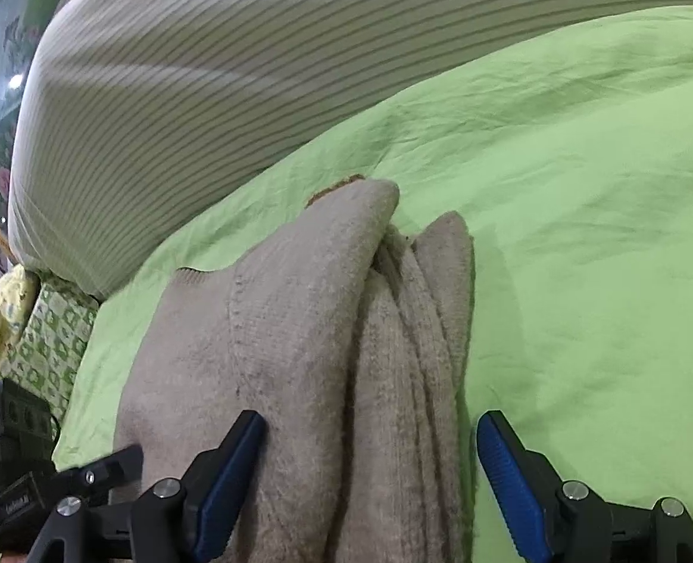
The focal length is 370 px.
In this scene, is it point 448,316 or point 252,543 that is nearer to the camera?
point 252,543

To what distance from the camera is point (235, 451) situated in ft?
0.29

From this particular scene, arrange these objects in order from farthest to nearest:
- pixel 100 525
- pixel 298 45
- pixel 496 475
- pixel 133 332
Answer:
pixel 133 332, pixel 298 45, pixel 496 475, pixel 100 525

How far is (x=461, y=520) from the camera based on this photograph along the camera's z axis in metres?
0.09

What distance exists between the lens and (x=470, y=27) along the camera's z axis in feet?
0.60

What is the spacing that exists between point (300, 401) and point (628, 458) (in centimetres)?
9.3

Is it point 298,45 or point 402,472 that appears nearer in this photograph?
point 402,472

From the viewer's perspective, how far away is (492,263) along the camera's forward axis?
0.433ft

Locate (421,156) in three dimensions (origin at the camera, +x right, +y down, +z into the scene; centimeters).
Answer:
(4.3, -7.4, 20.3)

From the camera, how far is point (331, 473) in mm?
90

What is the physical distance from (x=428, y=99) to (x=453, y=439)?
19.8 centimetres

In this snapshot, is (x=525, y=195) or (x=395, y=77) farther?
(x=395, y=77)

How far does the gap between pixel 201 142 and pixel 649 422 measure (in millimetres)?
351

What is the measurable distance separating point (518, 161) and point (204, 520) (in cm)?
18.0

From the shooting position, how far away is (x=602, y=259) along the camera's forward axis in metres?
0.10

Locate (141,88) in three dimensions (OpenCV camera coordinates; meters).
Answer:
(-0.182, -0.176, 0.256)

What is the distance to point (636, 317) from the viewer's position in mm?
82

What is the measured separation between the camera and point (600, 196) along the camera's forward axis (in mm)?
113

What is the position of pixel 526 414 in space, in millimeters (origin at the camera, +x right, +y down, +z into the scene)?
(52, 38, 92)

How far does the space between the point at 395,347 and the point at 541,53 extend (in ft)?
0.63

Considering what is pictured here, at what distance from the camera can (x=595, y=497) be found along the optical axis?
5.6 centimetres

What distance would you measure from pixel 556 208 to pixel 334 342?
9.9cm

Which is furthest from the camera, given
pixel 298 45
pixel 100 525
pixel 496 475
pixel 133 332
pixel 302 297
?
pixel 133 332
